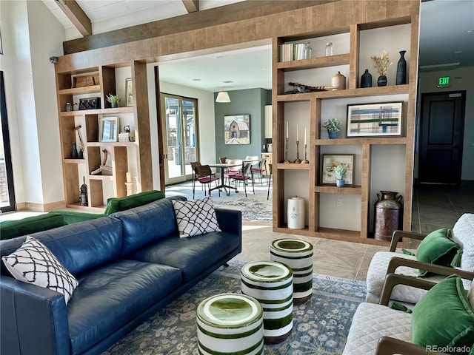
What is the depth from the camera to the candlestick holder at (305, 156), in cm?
421.9
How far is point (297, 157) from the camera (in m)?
4.488
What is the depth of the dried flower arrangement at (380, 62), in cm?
376.2
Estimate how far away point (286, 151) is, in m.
4.527
